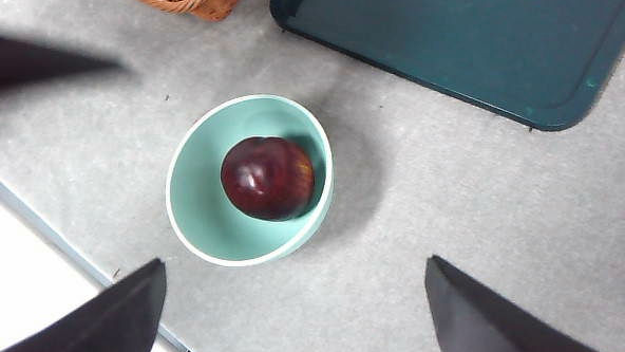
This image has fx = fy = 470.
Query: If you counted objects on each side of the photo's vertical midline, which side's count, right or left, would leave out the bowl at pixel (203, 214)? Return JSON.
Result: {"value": "right"}
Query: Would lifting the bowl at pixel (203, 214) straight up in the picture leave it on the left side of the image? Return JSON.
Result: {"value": "yes"}
